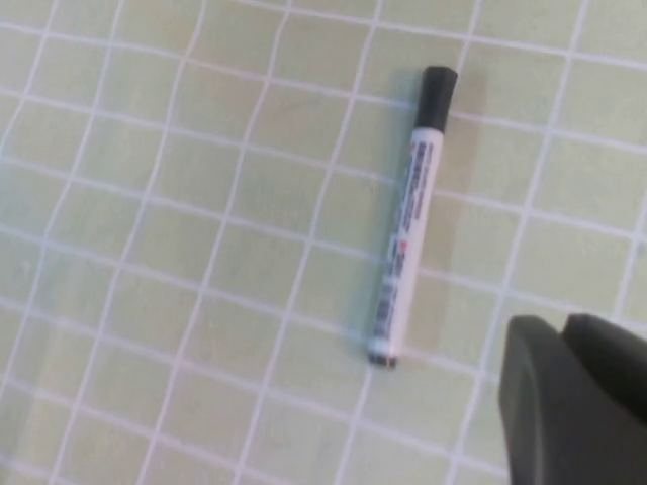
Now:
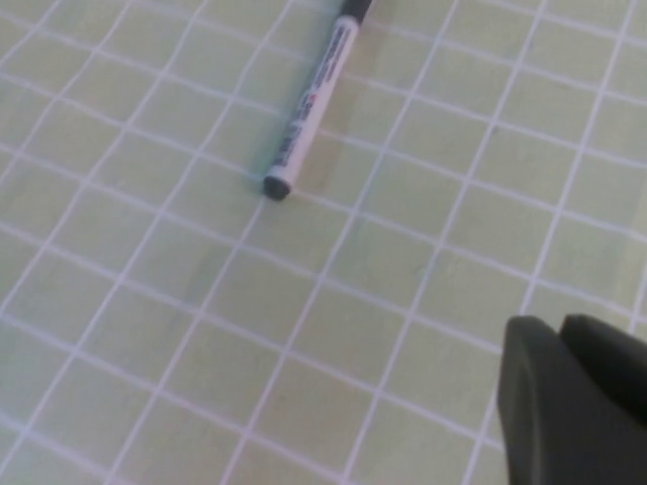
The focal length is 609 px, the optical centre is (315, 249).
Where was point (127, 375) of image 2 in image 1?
out of view
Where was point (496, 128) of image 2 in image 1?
[642, 246]
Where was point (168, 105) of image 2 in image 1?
[242, 254]
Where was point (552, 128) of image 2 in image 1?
out of view
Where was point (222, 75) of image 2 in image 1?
[295, 207]
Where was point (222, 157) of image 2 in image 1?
[315, 315]
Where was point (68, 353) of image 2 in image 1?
out of view
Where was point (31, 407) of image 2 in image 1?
out of view
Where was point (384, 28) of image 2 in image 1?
[476, 116]
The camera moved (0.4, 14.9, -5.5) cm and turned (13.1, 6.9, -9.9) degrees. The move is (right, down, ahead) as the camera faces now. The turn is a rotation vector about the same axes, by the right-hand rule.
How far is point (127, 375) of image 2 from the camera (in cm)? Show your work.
In image 1: out of view, so can't triangulate
Estimated depth ≈ 29.5 cm
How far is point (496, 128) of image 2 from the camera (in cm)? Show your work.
In image 1: (642, 246)
Lens distortion: small
Without the rotation = (642, 246) rotated by (-13.1, -6.9, 9.9) degrees = (546, 433)
Shift in y = 433 - 128 = 305 px
Pixels from centre = 433 - 249 = 184 px
Depth = (focal length * move down - pixels from centre * move ahead) / shift = (609 * 14.9 - 184 * (-5.5)) / 305 = (9074.1 - (-1012)) / 305 = 10086.1 / 305 = 33.1 cm
